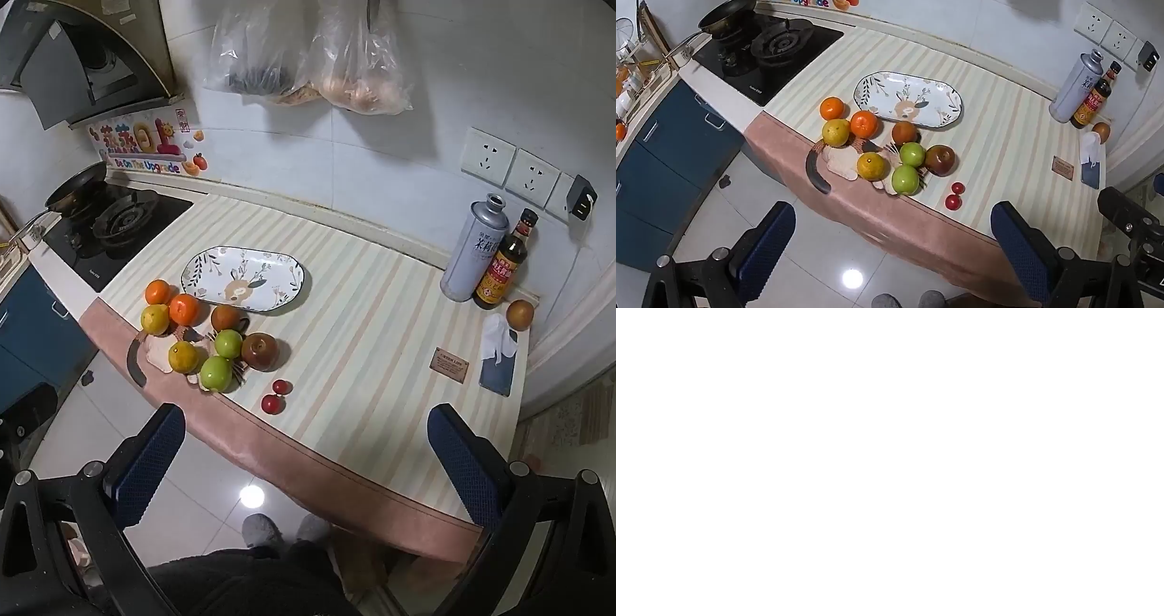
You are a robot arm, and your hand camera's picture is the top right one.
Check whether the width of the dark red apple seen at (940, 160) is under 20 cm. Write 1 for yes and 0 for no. 1
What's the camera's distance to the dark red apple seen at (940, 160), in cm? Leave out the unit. 47.9
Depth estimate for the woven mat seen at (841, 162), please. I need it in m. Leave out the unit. 0.535
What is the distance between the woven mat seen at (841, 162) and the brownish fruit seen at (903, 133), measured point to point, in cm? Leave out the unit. 15.9
